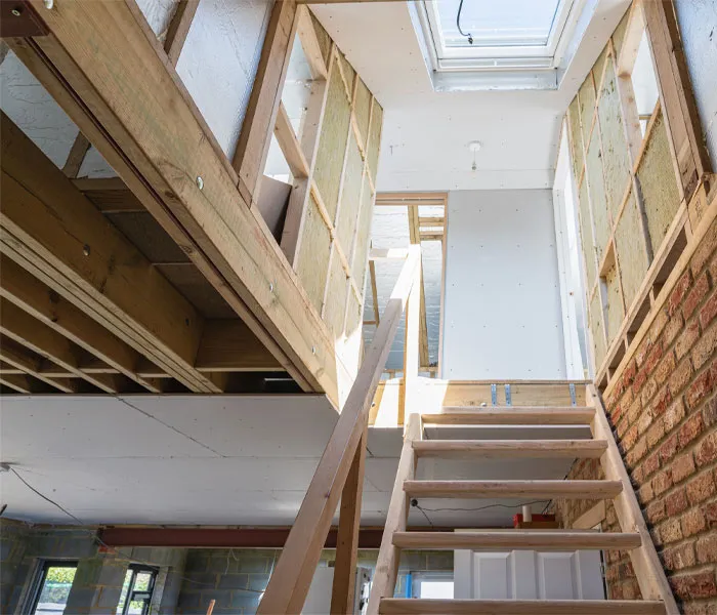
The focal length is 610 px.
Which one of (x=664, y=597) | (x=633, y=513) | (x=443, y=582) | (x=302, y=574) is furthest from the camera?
(x=443, y=582)

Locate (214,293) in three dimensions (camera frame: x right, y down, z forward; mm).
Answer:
(-648, -62, 2727)

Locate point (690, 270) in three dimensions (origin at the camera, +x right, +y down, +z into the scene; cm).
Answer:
(107, -12, 196)

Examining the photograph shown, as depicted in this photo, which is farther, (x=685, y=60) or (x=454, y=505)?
(x=454, y=505)

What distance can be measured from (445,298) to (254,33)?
3.48 meters

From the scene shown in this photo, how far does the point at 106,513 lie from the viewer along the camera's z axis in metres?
6.19

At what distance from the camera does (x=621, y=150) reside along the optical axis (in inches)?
123

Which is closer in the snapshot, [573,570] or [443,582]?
[573,570]

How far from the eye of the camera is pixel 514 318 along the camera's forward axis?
5371 millimetres

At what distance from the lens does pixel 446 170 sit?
19.1 ft

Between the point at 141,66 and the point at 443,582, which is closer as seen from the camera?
the point at 141,66

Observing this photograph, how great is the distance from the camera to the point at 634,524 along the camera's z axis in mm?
2318

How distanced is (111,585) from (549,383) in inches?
255

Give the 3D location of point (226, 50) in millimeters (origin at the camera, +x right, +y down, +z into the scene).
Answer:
(-455, -888, 2096)

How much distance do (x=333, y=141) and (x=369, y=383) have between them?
1.92 meters

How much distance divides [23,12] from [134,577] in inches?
334

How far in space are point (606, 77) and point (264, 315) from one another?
270 centimetres

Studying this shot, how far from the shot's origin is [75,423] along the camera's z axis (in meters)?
3.52

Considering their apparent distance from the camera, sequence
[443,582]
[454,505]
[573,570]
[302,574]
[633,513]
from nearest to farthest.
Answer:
[302,574] → [633,513] → [573,570] → [454,505] → [443,582]

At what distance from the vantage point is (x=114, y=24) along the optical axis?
135 centimetres

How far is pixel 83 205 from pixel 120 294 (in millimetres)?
342

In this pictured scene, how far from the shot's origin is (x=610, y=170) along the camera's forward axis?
329cm

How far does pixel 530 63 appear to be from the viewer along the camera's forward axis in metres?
4.73
